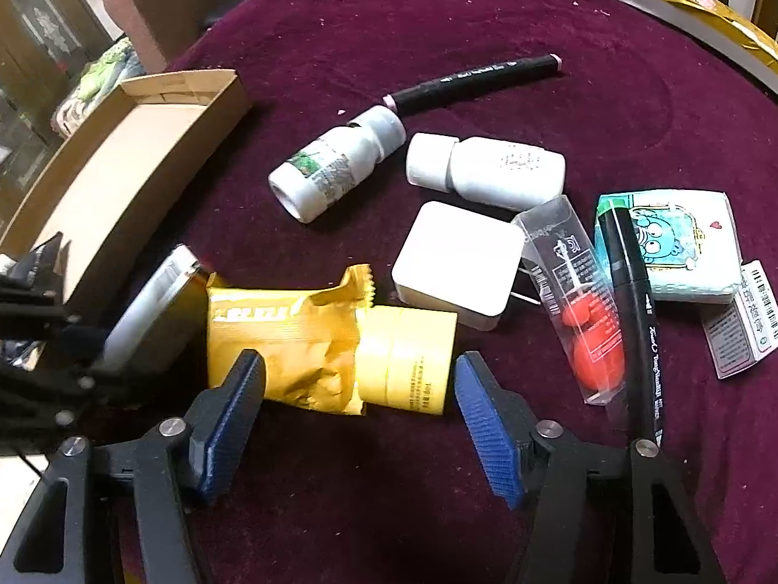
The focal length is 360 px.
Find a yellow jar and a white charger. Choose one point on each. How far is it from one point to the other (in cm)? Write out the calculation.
Yellow jar: at (410, 363), depth: about 12.7 cm
White charger: at (451, 262), depth: about 14.9 cm
Offset across the image: about 4.2 cm
Depth offset = 14.9 - 12.7 = 2.2 cm
Straight-line distance = sqrt(offset across the image^2 + depth offset^2) = sqrt(4.2^2 + 2.2^2) = 4.7 cm
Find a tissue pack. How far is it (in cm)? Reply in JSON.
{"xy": [668, 245], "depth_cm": 11.7}
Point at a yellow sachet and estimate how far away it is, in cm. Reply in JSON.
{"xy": [276, 351], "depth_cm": 14.4}
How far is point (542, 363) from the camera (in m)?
0.14
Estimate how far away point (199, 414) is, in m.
0.08
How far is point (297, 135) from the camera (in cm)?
24.5
